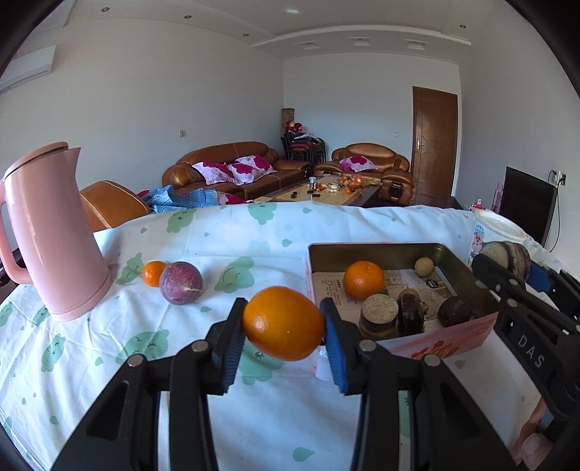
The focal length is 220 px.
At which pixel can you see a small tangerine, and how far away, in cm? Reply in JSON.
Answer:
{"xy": [153, 272], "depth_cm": 25.6}

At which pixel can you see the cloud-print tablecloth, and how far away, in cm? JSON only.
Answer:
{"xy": [109, 362], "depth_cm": 14.9}

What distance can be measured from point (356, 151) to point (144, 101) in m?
3.31

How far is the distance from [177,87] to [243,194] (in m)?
1.77

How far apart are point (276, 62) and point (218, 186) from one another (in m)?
3.49

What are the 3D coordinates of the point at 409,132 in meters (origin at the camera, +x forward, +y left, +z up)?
(3.180, -2.299, 2.107)

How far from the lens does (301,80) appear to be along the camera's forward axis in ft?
11.76

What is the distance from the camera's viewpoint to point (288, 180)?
114.79 inches

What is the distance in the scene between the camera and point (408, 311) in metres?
0.17

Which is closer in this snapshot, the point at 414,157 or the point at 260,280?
the point at 260,280

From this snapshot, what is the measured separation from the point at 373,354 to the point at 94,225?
1391 mm

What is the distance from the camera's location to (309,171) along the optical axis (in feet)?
11.34

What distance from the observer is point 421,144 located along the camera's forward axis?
125.09 inches

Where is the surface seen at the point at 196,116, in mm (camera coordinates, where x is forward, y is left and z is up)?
(2451, 1177, 1784)

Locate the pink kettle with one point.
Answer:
(51,232)

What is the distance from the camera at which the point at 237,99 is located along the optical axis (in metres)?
2.95

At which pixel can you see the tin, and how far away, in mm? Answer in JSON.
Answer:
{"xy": [381, 250], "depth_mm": 266}

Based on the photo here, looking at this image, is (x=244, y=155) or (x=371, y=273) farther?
(x=244, y=155)

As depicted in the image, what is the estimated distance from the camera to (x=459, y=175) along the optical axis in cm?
294.9

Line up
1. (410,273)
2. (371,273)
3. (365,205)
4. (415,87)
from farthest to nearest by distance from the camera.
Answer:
(415,87), (365,205), (410,273), (371,273)

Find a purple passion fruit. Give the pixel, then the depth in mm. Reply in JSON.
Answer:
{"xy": [180, 283], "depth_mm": 219}

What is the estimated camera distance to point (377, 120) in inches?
131.57

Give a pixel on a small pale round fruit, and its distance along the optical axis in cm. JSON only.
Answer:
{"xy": [423, 266], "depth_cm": 25.6}
